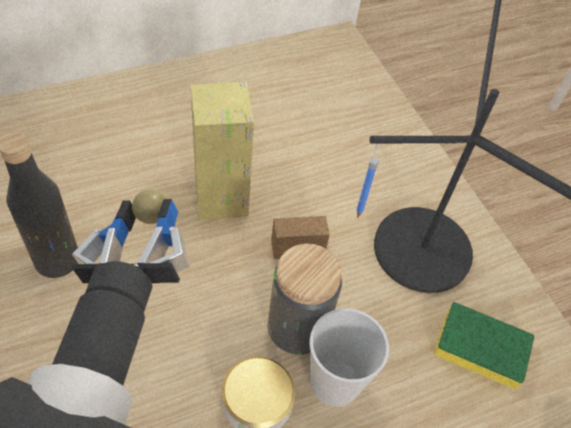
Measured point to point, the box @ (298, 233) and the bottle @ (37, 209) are 323 millimeters apart.
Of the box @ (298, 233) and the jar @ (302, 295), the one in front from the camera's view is the jar.
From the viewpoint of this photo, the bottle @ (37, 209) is 744 millimeters away.
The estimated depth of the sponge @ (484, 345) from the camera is 821 millimeters.
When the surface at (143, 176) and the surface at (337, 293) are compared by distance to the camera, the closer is the surface at (337, 293).
